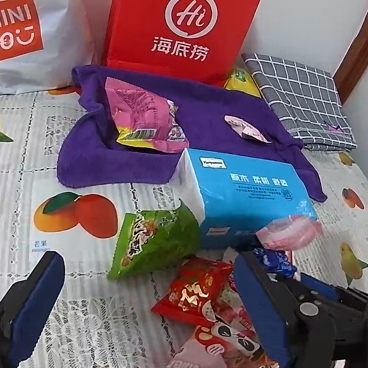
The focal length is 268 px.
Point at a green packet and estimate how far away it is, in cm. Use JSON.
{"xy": [154, 244], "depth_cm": 20.9}
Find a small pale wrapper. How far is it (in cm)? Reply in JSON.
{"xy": [246, 129], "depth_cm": 40.5}
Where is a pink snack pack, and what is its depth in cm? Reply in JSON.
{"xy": [141, 113], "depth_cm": 30.8}
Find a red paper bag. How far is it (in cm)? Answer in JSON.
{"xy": [185, 9], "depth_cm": 34.3}
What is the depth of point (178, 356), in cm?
14.7
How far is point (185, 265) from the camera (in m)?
0.228
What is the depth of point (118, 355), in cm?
17.5
